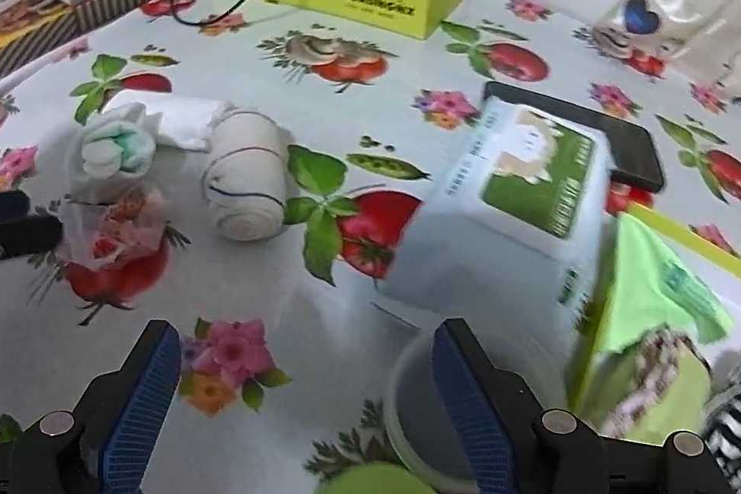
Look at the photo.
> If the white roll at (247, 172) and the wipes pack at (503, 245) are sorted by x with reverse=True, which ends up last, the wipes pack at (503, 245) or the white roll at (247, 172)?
the white roll
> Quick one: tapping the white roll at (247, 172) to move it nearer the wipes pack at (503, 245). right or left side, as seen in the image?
left
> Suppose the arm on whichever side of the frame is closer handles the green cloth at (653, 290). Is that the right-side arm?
yes
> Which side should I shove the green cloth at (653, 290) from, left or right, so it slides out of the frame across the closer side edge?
left
